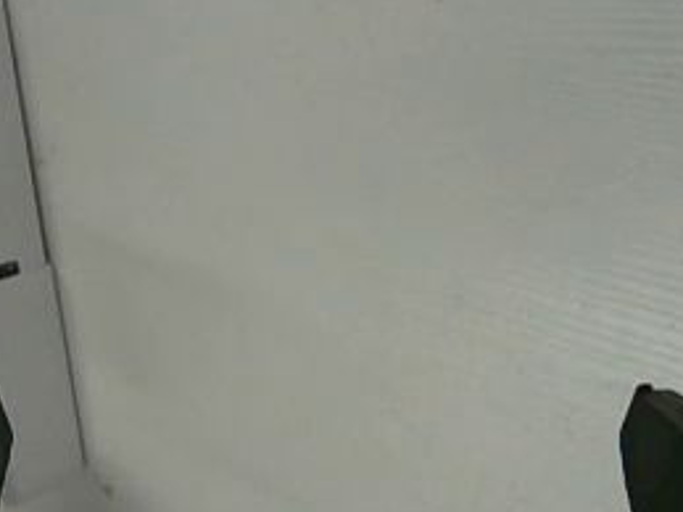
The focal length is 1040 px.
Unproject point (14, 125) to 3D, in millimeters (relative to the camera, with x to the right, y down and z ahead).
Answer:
(-162, -64, 509)

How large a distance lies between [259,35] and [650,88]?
153 mm

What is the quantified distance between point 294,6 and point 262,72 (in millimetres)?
31

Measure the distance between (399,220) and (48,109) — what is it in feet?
0.725

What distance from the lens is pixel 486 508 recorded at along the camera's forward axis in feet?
1.189

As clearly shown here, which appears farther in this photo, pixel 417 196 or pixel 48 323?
pixel 48 323

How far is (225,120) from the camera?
15.87 inches

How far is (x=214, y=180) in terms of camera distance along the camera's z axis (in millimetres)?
418

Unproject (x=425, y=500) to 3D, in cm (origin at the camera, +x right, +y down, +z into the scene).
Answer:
(3.1, 9.0, 38.4)

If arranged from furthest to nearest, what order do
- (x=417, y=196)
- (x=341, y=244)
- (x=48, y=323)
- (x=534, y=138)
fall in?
1. (x=48, y=323)
2. (x=341, y=244)
3. (x=417, y=196)
4. (x=534, y=138)

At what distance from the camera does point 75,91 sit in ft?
1.555

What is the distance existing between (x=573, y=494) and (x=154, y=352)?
0.750 ft

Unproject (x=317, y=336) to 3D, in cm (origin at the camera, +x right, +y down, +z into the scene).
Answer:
(-0.9, 3.1, 40.1)

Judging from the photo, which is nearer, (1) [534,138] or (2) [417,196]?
(1) [534,138]

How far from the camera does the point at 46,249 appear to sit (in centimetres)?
53.8

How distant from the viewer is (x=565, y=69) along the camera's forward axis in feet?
0.955

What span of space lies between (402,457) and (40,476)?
255mm

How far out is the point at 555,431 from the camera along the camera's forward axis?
1.087 ft

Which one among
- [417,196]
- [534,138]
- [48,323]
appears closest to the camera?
[534,138]

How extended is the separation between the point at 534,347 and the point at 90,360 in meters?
0.286

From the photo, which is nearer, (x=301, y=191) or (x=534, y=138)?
(x=534, y=138)

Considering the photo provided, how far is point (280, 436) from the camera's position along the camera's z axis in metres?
0.438

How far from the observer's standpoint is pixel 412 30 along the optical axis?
0.325m
